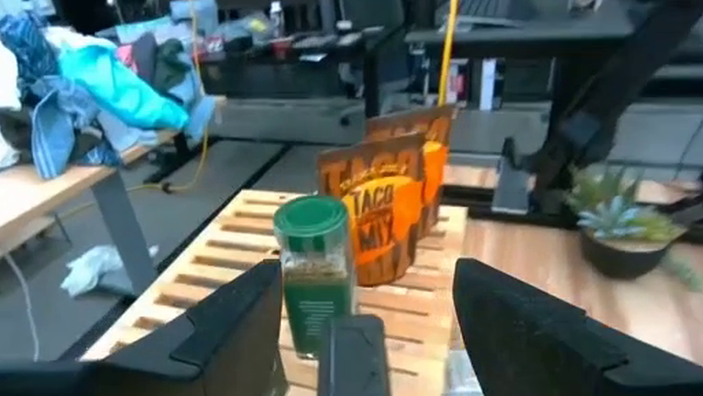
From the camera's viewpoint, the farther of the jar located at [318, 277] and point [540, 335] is the jar located at [318, 277].
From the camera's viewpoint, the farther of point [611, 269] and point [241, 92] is point [241, 92].
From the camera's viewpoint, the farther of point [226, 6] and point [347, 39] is point [226, 6].
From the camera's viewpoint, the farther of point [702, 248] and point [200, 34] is point [200, 34].
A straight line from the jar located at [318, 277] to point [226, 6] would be 3.00 meters long.
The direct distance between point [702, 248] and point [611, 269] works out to 0.17 meters.
